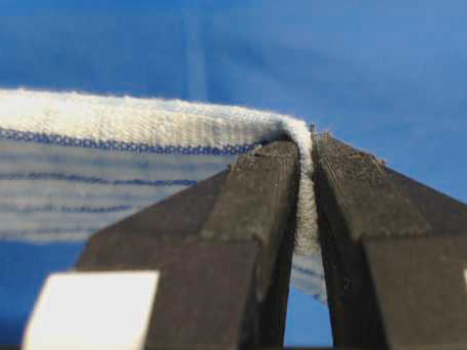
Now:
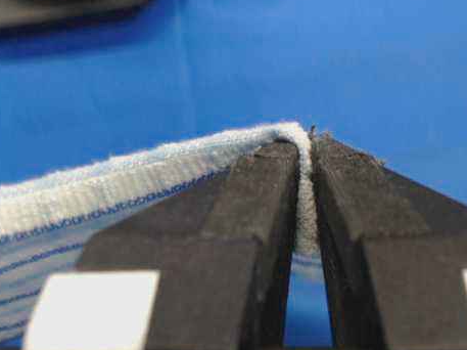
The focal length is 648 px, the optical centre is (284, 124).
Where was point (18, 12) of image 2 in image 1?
out of view
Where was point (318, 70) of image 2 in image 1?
out of view
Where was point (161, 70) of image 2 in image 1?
out of view
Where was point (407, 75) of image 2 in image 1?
out of view
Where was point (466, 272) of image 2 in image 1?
on the gripper
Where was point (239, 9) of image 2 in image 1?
out of view
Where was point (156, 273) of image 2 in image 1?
on the gripper
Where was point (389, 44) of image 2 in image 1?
out of view
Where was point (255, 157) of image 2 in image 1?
on the gripper
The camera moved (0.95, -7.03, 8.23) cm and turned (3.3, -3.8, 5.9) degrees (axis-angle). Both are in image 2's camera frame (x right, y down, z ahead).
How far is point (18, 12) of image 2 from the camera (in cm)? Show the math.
Match in image 1: out of view, so can't triangulate
Depth ≈ 35.9 cm
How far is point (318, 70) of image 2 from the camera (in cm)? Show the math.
Match in image 1: out of view, so can't triangulate
Depth ≈ 34.8 cm
